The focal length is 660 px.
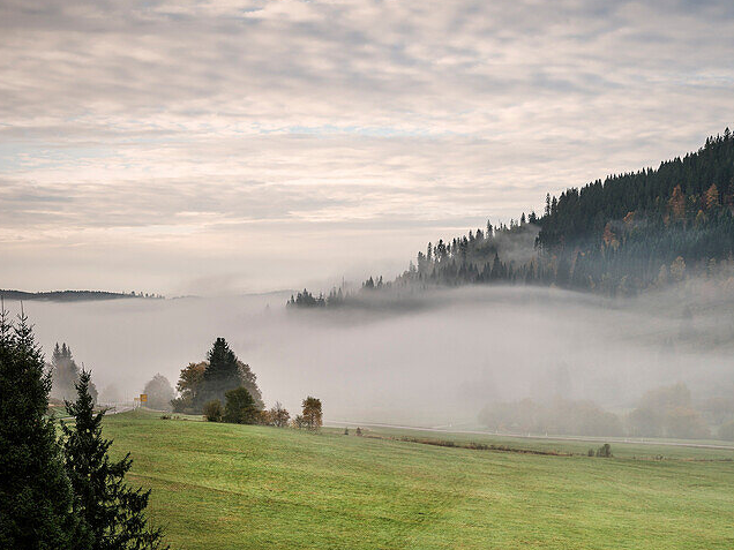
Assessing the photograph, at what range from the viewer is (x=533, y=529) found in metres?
46.2

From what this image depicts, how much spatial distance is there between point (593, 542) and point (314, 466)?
26.7 m

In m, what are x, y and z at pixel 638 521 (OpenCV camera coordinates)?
(22.07, 20.07, 50.24)

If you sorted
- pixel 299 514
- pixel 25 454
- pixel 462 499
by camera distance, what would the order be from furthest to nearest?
pixel 462 499 → pixel 299 514 → pixel 25 454

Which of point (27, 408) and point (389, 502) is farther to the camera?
point (389, 502)

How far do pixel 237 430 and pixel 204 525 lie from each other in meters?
30.5

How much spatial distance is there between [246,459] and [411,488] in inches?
590

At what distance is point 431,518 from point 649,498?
25.8 m

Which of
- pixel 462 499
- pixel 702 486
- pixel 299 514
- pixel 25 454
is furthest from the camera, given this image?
pixel 702 486

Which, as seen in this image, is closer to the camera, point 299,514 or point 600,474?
point 299,514

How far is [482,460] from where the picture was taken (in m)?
76.3

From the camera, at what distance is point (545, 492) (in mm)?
59961

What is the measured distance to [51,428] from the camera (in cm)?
2327

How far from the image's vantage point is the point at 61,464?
23090 millimetres

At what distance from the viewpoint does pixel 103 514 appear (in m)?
24.3

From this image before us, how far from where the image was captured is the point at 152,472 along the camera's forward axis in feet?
172

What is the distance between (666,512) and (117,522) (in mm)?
48024

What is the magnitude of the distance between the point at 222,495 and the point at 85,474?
2506 cm

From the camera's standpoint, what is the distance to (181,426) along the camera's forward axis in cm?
7026

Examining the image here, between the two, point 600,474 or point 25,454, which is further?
point 600,474

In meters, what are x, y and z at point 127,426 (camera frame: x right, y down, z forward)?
(-24.53, 15.90, 69.69)

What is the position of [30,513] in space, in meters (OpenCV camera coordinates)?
(-10.79, 7.80, 21.79)

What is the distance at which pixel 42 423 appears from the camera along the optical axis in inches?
921
